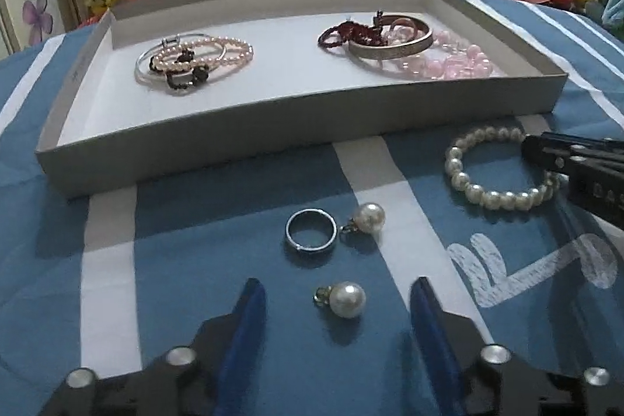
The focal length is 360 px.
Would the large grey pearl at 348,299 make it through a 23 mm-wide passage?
Yes
